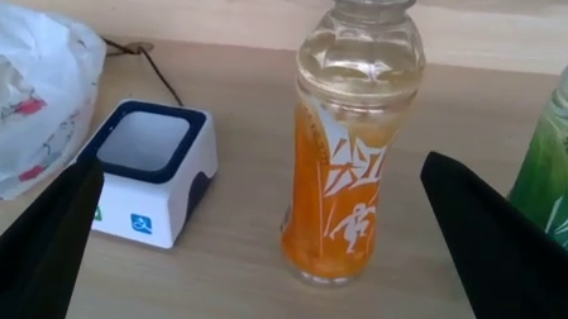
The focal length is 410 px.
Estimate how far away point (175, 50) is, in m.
0.658
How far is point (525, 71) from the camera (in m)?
0.569
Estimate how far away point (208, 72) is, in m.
0.596
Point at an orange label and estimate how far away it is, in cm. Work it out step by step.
Pixel: (328, 233)
Edge pixels: (294, 185), (376, 200)
Apparent size = sqrt((376 - 294)**2 + (200 - 185)**2) = 83 px
Physical size ~ 5.2 cm
Depth = focal length * physical size / apparent size = 410 * 5.2 / 83 = 25.7 cm
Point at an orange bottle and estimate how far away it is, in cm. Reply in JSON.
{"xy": [361, 56], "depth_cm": 19.8}
